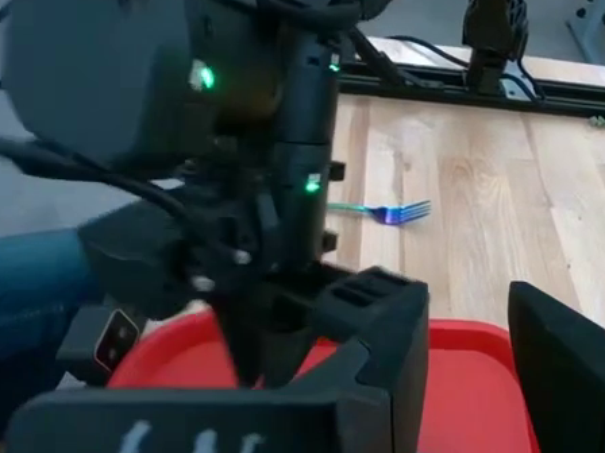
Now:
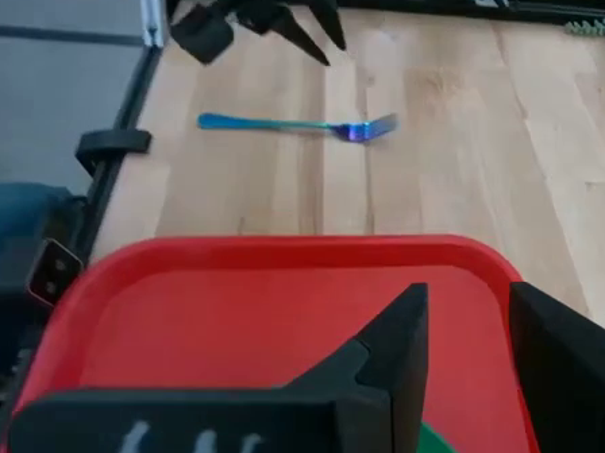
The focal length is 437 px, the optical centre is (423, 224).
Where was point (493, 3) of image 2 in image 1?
[523, 97]
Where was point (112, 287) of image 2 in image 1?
[163, 356]
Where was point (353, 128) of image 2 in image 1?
[389, 212]
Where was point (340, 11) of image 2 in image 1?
[383, 101]
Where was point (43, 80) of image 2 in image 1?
hidden
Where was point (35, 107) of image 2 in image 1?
hidden
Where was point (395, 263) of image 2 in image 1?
hidden
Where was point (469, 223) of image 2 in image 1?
[495, 308]
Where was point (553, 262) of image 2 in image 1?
hidden
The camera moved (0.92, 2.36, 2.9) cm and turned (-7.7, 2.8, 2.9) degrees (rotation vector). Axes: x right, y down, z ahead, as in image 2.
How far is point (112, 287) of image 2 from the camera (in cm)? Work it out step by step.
Same point in image 1: (163, 356)
Lens distortion: small
Without the rotation = (163, 356) rotated by (7.7, -2.8, -2.9) degrees = (148, 310)
Parallax in x = 148 - 112 = 36 px
Pixels from centre = 148 - 423 = -275 px
Depth = (focal length × move right - pixels from centre × move ahead) / parallax = (437 × 0.92 - (-275) × 2.9) / 36 = (402.04 - (-797.5)) / 36 = 1199.54 / 36 = 33.3 cm
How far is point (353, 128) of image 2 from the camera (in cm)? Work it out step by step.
Same point in image 1: (389, 212)
Lens distortion: small
Without the rotation = (389, 212) rotated by (7.7, -2.8, -2.9) degrees = (365, 155)
Parallax in y = 155 - 128 = 27 px
Pixels from centre = 155 - 224 = -69 px
Depth = (focal length × move down - pixels from centre × move ahead) / parallax = (437 × 2.36 - (-69) × 2.9) / 27 = (1031.32 - (-200.1)) / 27 = 1231.42 / 27 = 45.6 cm
